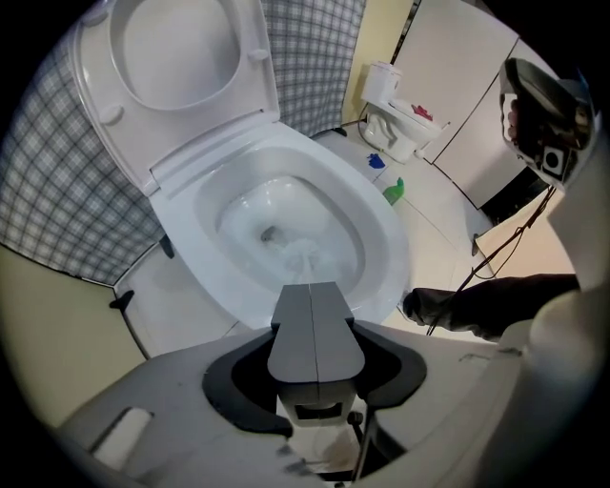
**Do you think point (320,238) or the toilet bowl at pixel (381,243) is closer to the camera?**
The toilet bowl at pixel (381,243) is nearer the lens.

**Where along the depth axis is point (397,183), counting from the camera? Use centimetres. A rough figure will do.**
60 centimetres from the camera.

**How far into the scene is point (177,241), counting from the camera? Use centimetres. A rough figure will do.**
Roughly 18 centimetres from the viewpoint.

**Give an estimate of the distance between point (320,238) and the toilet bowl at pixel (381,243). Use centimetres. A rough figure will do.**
The distance is about 19 centimetres.

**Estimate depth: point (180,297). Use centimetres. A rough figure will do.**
I'd say 49 centimetres.

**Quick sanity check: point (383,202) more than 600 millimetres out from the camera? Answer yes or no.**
no

